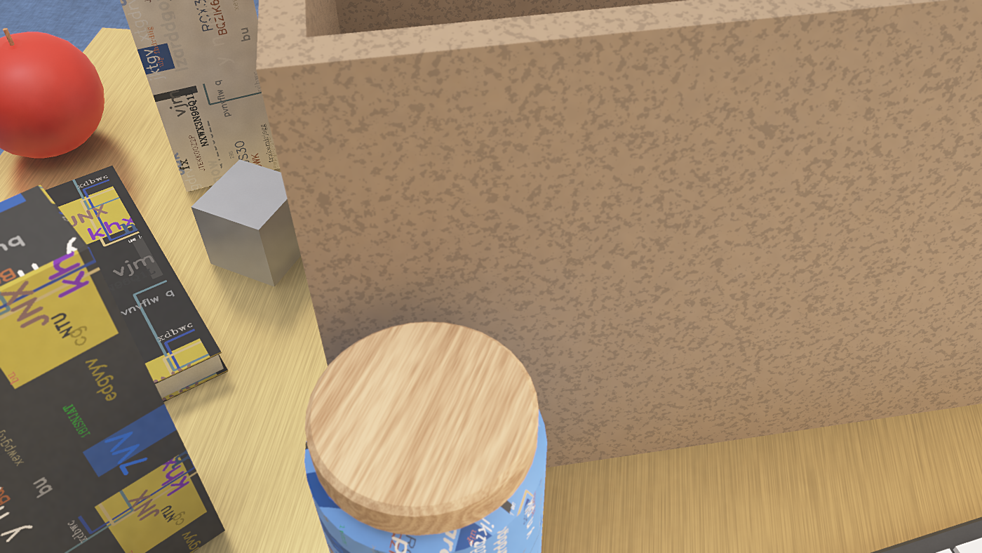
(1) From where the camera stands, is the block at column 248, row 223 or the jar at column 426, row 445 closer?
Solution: the jar
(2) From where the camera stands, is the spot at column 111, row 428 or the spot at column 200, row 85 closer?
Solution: the spot at column 111, row 428
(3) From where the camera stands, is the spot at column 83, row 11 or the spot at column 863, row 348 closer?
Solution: the spot at column 863, row 348
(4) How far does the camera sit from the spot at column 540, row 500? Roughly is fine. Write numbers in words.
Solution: eleven inches
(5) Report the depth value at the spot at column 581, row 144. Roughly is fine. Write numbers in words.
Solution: eleven inches
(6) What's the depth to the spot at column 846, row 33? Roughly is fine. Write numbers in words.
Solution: ten inches
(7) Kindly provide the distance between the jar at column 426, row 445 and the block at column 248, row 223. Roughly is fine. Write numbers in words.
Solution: nine inches
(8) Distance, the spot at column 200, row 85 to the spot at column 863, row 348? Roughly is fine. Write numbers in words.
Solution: fourteen inches
